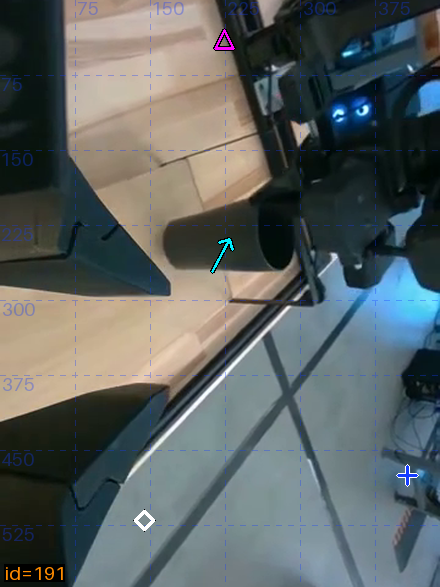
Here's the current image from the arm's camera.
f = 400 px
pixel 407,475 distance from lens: 356.1 centimetres
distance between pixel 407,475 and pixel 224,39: 397.9 centimetres
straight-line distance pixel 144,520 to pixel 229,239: 150.9 centimetres
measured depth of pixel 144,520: 153.5 centimetres
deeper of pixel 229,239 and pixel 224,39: Pixel 224,39
